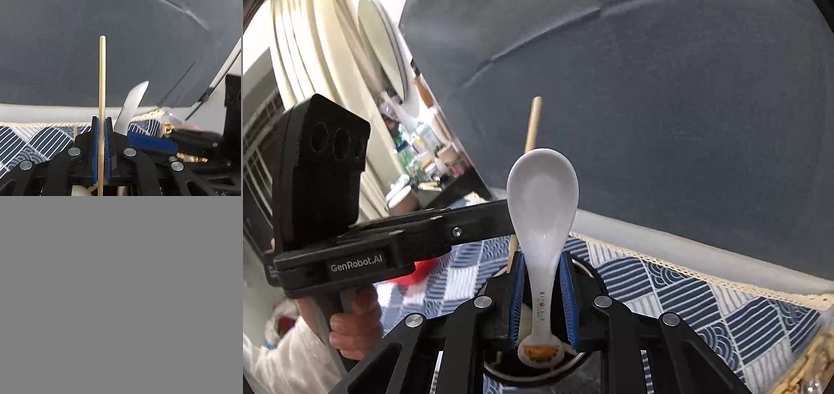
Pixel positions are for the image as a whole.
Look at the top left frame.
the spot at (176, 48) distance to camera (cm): 35.3
